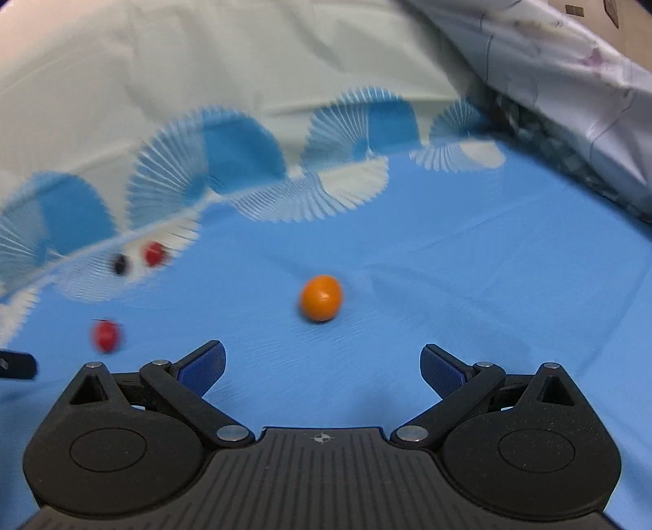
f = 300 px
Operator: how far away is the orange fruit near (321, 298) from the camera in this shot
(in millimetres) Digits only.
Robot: 247
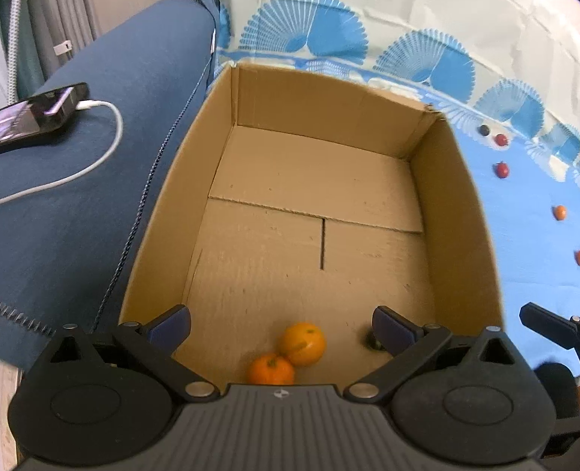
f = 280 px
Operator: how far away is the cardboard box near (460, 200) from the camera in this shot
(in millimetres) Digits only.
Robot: 263
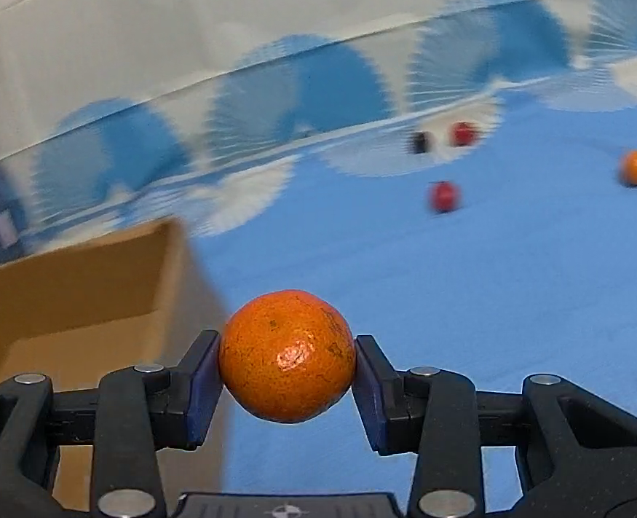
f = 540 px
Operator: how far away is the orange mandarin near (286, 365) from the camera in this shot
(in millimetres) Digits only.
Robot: 124
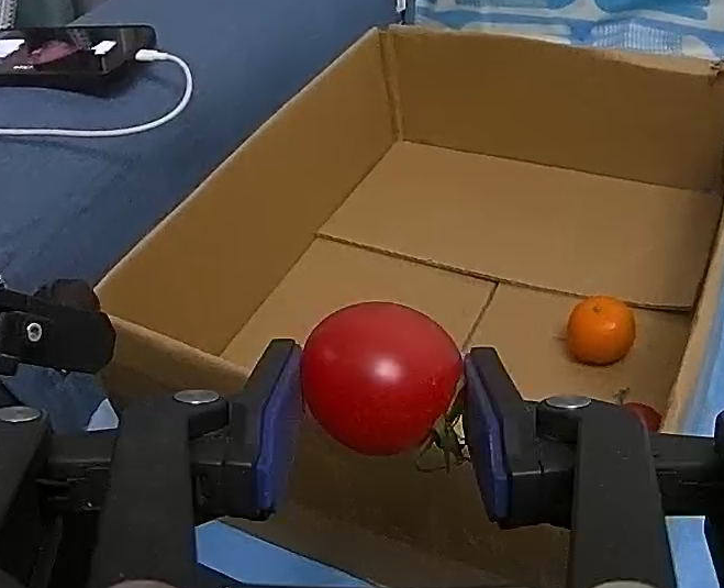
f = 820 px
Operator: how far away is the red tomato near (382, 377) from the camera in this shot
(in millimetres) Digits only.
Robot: 134
